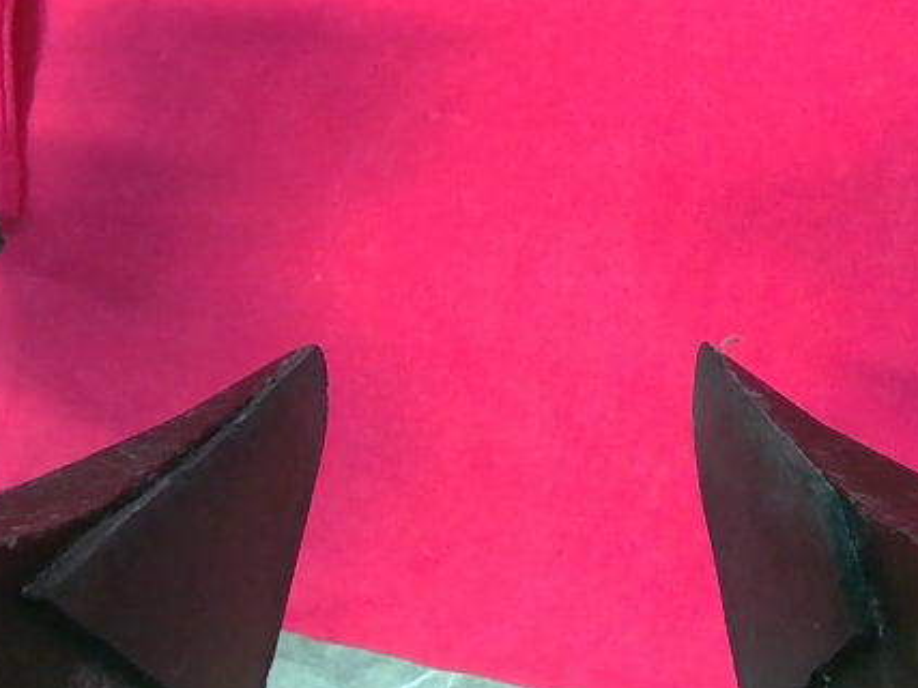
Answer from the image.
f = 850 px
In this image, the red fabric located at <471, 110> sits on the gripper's left.
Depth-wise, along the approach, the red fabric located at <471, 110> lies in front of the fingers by 12 cm.
